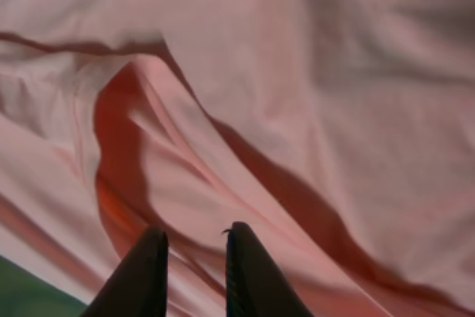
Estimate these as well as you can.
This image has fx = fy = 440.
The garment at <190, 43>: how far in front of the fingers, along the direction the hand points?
about 0.141 meters

